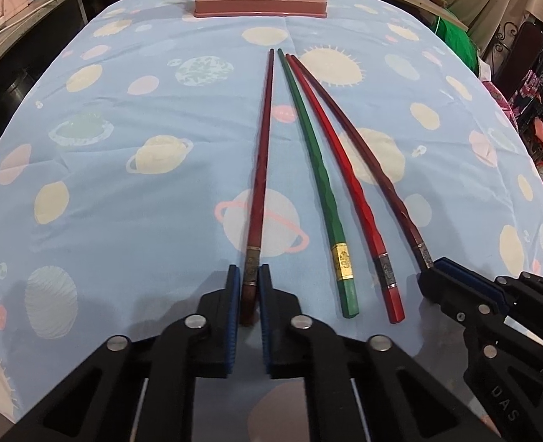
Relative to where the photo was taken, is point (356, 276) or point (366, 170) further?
point (366, 170)

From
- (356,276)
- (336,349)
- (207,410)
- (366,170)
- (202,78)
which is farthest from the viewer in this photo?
(202,78)

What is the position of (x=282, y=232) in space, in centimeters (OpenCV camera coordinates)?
(0.6, 0.6, 14.1)

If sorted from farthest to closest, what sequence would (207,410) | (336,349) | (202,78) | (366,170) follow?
1. (202,78)
2. (366,170)
3. (207,410)
4. (336,349)

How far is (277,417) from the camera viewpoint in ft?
0.330

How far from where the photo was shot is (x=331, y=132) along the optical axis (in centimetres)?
17.2

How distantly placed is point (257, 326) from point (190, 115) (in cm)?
14.9

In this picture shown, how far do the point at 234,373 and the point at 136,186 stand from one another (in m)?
0.122

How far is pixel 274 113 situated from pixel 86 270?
16.5 centimetres

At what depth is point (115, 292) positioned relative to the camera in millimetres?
116

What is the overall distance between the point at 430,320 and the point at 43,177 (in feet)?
0.942

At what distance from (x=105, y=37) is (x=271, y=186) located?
32.6 centimetres

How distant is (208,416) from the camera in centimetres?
9.7

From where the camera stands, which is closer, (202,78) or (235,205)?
(235,205)

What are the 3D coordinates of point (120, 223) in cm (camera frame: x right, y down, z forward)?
(-8.8, 0.3, 13.2)

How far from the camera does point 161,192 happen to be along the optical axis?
0.471ft

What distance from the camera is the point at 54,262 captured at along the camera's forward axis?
0.380ft

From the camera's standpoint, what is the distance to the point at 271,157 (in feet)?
0.528

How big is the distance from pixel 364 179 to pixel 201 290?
0.396 feet

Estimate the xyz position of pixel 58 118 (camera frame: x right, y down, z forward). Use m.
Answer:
(-0.194, -0.091, 0.161)

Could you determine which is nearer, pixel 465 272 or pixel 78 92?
pixel 465 272

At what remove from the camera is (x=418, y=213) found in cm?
15.5

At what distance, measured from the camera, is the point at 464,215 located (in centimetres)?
15.9
